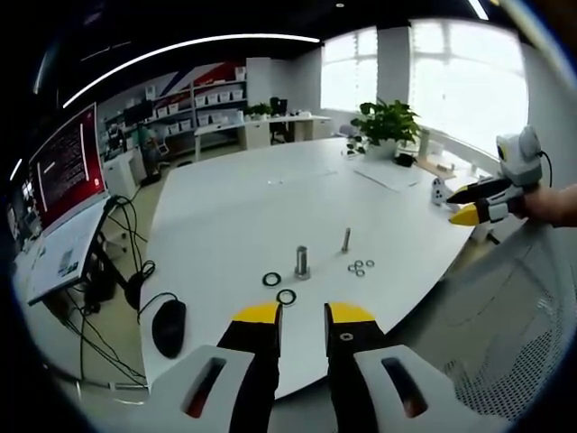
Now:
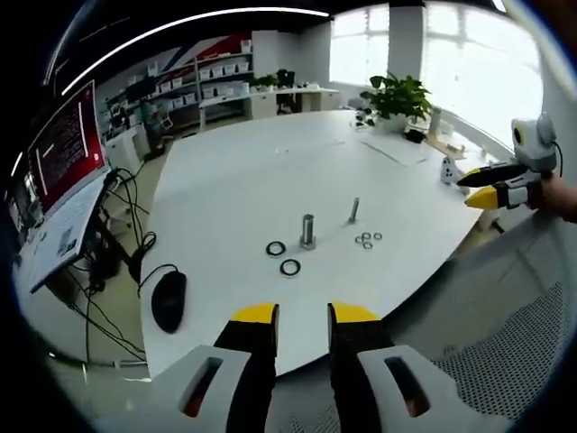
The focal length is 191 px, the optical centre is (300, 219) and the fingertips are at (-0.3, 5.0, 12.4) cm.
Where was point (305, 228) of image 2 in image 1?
[299, 260]
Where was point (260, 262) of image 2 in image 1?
[256, 292]
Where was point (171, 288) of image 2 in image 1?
[171, 315]
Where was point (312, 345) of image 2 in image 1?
[311, 367]
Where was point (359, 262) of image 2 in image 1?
[352, 288]
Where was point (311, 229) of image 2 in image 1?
[305, 260]
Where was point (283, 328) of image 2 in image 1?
[284, 342]
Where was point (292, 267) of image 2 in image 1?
[288, 296]
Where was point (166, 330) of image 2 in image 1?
[167, 356]
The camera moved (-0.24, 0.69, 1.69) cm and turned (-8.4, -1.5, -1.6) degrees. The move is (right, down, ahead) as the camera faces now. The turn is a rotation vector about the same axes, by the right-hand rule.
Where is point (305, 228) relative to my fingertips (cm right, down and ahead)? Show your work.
In image 1: (299, 260)
Lens distortion: small
Without the rotation = (299, 260) rotated by (8.4, 1.5, 1.6) degrees = (303, 231)
Disparity in y = 231 − 228 = 3 px, too small to triangulate
Depth by eye ≈ 31.8 cm
Right of the camera = (x − centre x) × depth / focal length = (305 − 300) × 31.8 / 191 = 0.8 cm
Down from the camera = (y − centre y) × depth / focal length = (228 − 219) × 31.8 / 191 = 1.5 cm
From the fingertips = (right, down, depth) − fingertips = (0.8, 1.5, 31.8) − (-0.3, 5.0, 12.4) = (1.1, -3.5, 19.4) cm
Between the fingers? no
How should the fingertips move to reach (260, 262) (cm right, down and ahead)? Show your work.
In image 1: (256, 292)
Lens distortion: small
Without the rotation = (256, 292) rotated by (8.4, 1.5, 1.6) degrees = (261, 260)
Disparity in y = 260 − 262 = -2 px, too small to triangulate
Depth by eye ≈ 32.3 cm
Right of the camera ≈ -7.1 cm
Down from the camera ≈ 7.6 cm
From the fingertips = (right, down, depth) − fingertips = (-7.1, 7.6, 32.3) − (-0.3, 5.0, 12.4) = (-6.8, 2.6, 19.9) cm
Between the fingers? no
